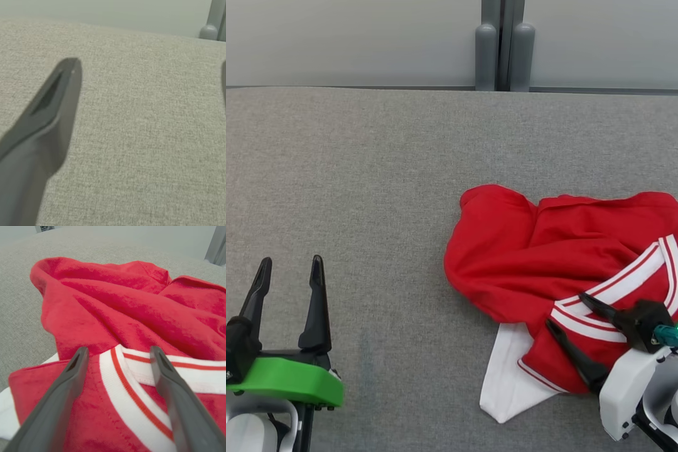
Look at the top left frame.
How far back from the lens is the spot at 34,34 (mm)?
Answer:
399 mm
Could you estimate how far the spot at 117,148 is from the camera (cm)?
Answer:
26.6 cm
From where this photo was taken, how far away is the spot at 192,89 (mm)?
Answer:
326 mm
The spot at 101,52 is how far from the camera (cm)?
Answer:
37.1 cm
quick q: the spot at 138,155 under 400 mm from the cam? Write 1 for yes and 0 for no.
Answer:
1
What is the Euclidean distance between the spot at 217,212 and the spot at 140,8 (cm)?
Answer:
57.9 cm
